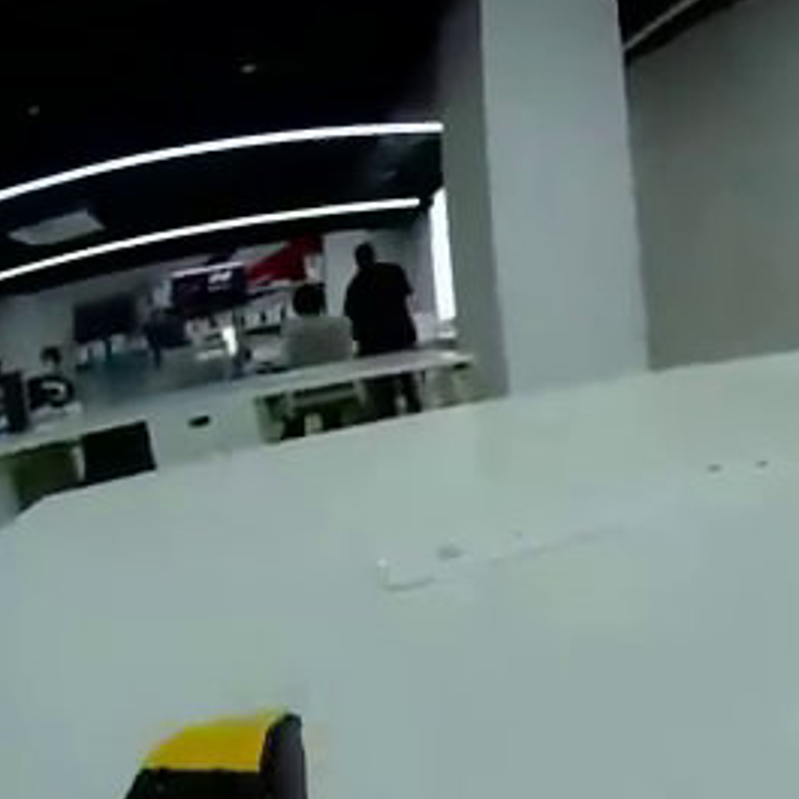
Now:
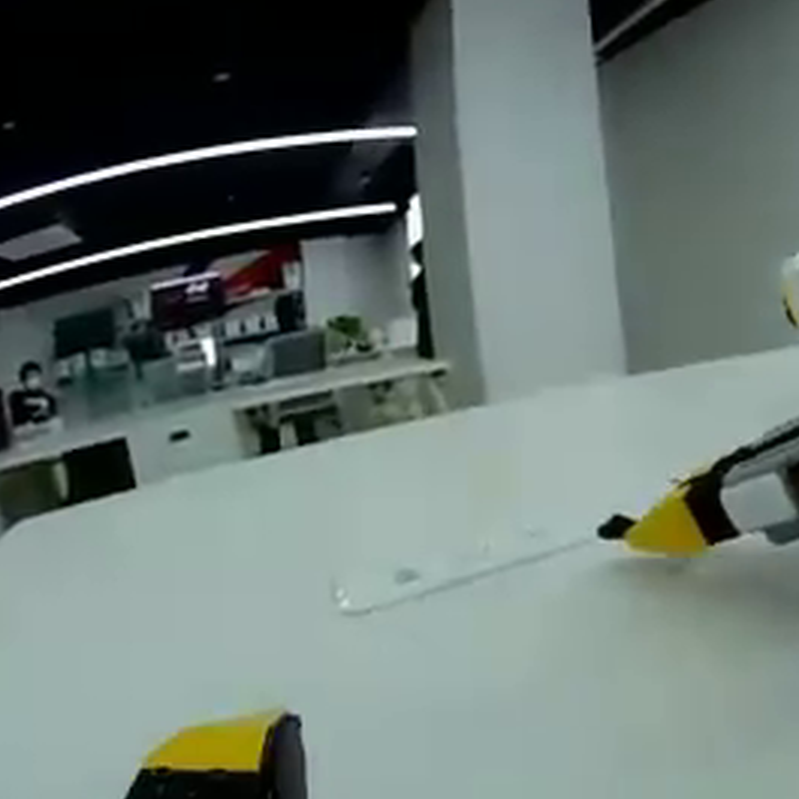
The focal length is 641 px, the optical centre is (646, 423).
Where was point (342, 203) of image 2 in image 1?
[366, 196]
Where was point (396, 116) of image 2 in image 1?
[422, 111]
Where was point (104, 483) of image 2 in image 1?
[122, 466]
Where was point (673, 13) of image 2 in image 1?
[703, 15]
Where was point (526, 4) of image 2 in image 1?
[554, 3]
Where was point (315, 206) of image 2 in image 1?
[338, 199]
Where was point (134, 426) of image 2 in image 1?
[153, 411]
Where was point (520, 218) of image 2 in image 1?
[545, 215]
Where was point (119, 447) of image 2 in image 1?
[138, 431]
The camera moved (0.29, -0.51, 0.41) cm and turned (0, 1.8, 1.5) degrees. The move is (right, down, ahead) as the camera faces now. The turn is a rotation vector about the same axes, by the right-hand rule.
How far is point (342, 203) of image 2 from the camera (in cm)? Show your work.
Same point in image 1: (366, 196)
Lens distortion: too large to triangulate
Depth by eye ≈ 481.3 cm
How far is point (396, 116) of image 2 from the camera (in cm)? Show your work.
Same point in image 1: (422, 111)
Lens distortion: too large to triangulate
Depth by eye ≈ 405.1 cm
